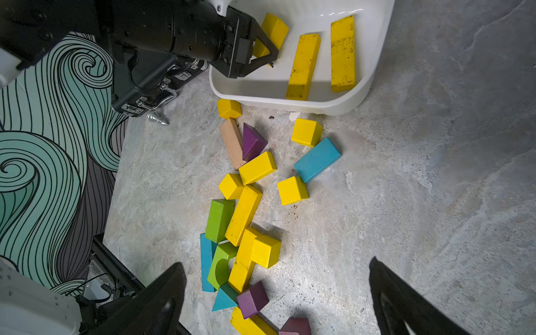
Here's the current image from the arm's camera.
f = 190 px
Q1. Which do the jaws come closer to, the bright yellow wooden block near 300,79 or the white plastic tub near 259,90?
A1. The bright yellow wooden block

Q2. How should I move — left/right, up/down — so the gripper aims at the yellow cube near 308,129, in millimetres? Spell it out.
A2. Right by forty-five millimetres and up by fifteen millimetres

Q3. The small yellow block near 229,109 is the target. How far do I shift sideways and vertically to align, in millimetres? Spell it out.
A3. Left by seventy-seven millimetres and up by twenty-two millimetres

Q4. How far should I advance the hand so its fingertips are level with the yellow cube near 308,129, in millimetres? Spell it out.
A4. One hundred eighty-three millimetres

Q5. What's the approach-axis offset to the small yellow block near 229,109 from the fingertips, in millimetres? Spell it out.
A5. Two hundred seventy-three millimetres

